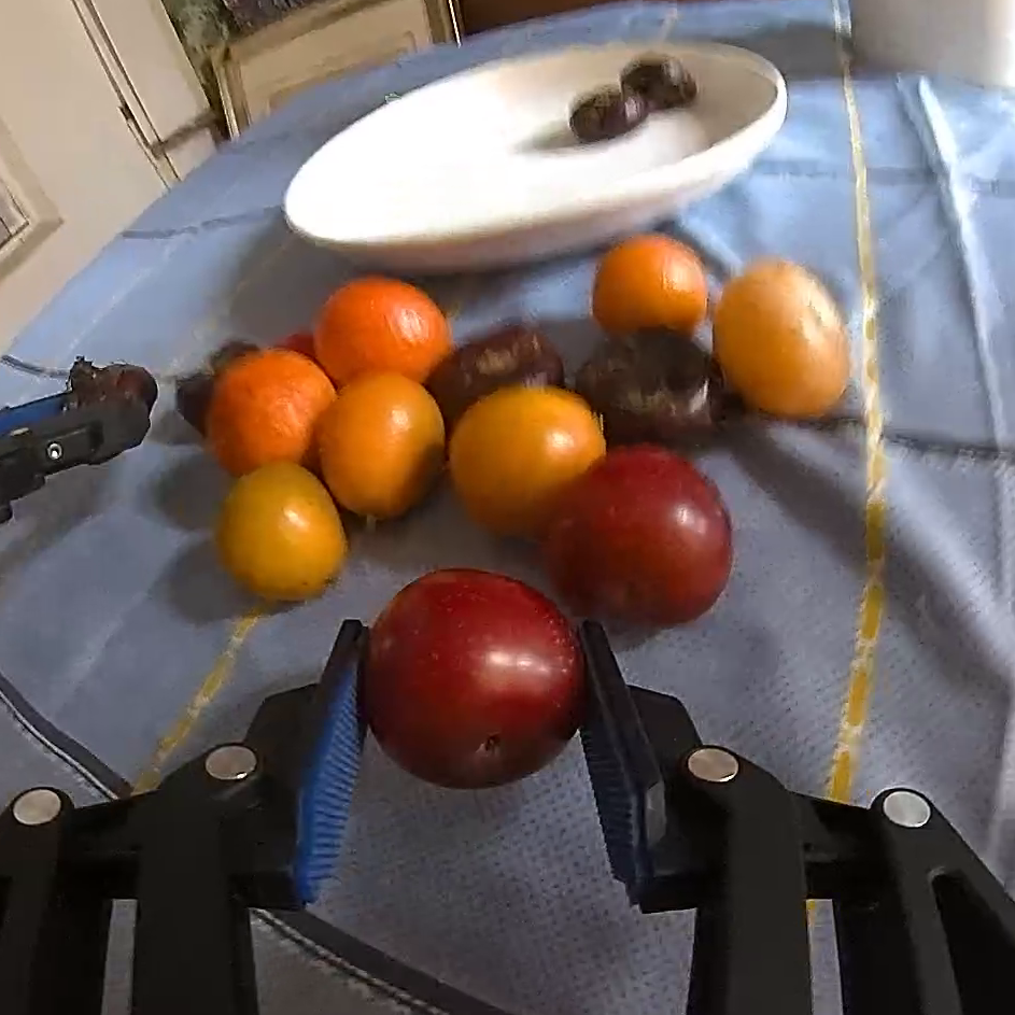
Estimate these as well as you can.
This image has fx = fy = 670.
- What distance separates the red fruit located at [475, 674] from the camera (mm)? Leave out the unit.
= 98
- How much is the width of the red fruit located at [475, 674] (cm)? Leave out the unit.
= 3.7
